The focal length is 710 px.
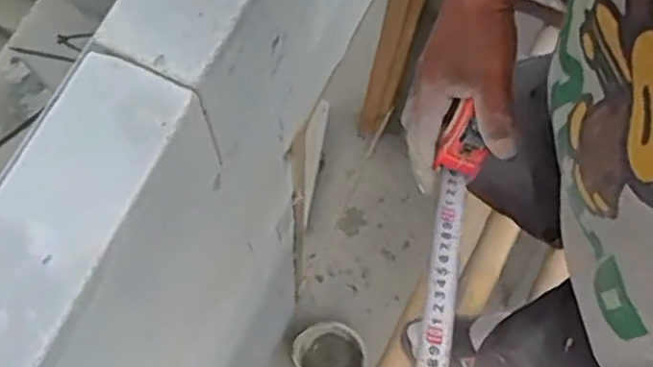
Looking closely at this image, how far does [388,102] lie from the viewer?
2.840 meters

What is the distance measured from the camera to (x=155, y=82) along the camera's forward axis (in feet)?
1.874

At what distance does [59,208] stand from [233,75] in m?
0.201

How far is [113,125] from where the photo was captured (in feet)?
1.836

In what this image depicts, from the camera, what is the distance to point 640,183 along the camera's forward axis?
31.0 cm

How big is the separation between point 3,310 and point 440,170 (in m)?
0.340

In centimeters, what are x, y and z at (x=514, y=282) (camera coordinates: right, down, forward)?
(32.7, 17.3, 124.8)

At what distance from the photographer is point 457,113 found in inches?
20.54

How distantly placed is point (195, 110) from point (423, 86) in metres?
0.195

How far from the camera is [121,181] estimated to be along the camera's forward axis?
0.553 m

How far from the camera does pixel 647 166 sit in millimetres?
310

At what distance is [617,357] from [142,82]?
1.305 feet

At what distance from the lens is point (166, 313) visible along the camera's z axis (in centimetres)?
83.9

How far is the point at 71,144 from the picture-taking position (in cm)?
55.2

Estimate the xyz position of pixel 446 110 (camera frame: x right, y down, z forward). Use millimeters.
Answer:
(88, -53, 522)

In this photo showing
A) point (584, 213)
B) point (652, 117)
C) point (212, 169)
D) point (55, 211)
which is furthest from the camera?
point (212, 169)

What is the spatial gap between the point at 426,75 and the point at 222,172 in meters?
0.325

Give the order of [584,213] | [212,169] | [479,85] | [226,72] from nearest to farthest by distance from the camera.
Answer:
[584,213]
[479,85]
[226,72]
[212,169]

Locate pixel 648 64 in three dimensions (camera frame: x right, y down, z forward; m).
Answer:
(0.143, -0.053, 0.319)

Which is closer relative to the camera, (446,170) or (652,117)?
(652,117)

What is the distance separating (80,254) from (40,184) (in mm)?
64

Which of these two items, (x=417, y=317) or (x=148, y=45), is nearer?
(x=148, y=45)

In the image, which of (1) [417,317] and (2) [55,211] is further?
(1) [417,317]
